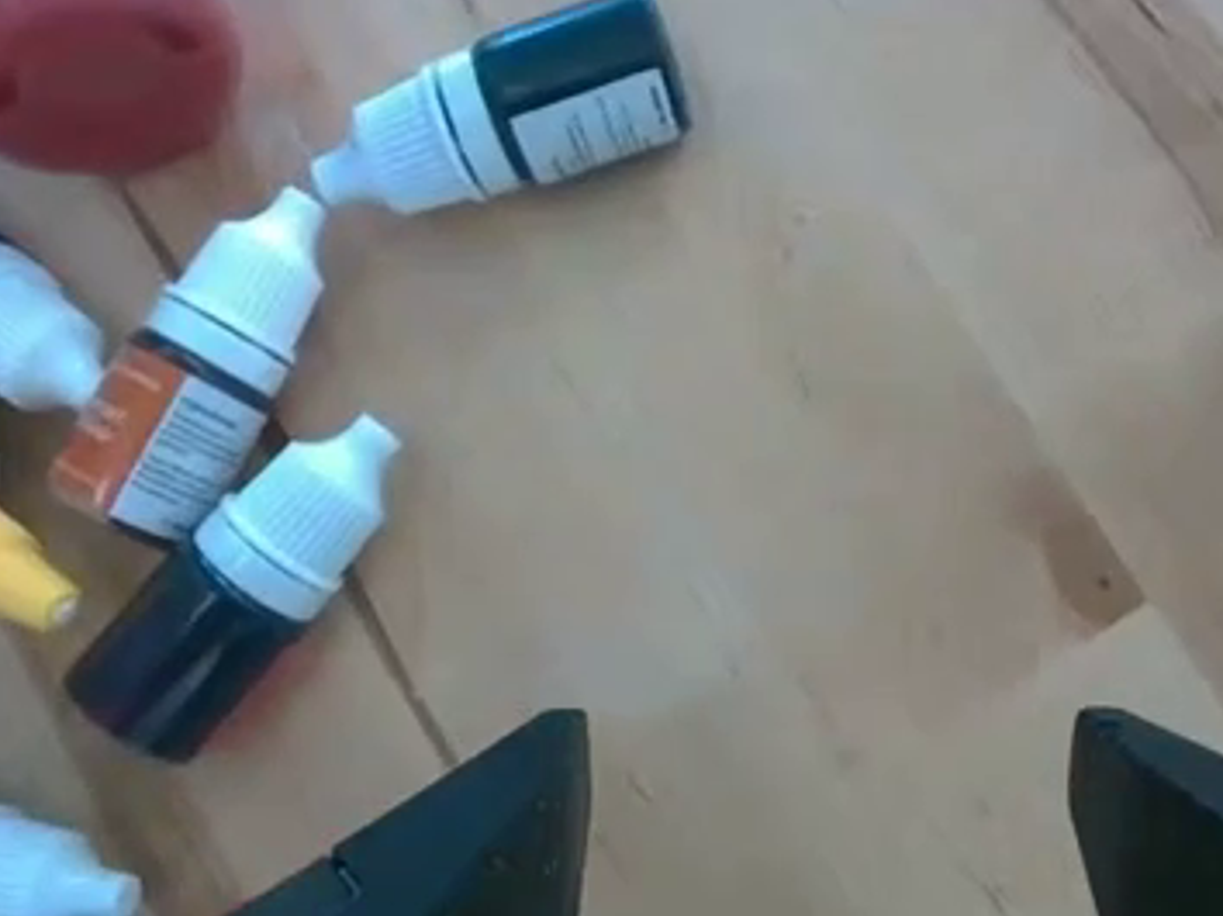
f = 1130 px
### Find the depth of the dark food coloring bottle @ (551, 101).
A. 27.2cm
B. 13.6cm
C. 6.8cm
B

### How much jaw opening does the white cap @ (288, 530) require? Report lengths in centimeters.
1.4cm

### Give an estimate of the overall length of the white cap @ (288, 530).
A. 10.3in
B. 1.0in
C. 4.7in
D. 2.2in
B

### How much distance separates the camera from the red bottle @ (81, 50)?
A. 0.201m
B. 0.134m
B

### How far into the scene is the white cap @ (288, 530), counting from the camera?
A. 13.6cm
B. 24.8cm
A

